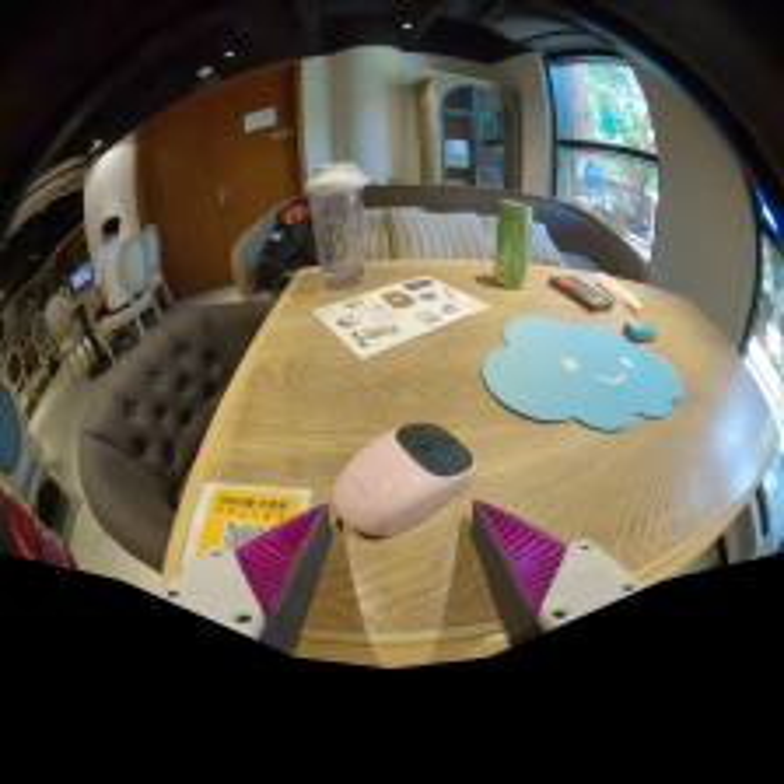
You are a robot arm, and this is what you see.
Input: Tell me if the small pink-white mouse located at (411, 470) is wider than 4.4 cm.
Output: yes
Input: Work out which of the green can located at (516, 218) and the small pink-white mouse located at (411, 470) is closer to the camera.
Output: the small pink-white mouse
